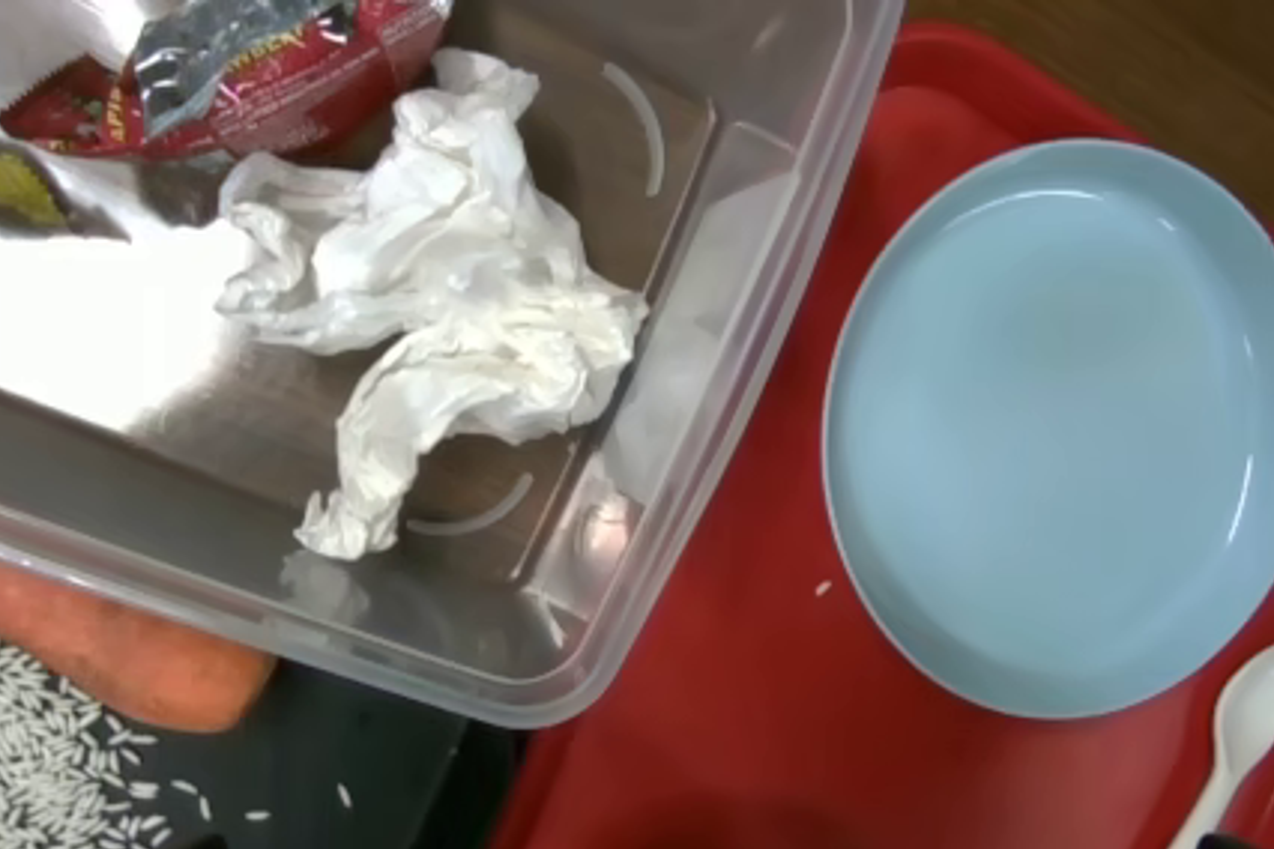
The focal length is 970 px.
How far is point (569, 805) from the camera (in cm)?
30.0
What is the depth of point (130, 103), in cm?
20.7
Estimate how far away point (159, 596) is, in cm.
17.5
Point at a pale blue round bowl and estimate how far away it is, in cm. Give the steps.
Location: (1072, 414)
Edges: (1070, 141), (1070, 715)
Size in pixels = 715 - 141 = 574 px
True size ≈ 18.6 cm
Distance from the camera = focal length × true size / size in pixels = 970 × 18.6 / 574 = 31.4 cm
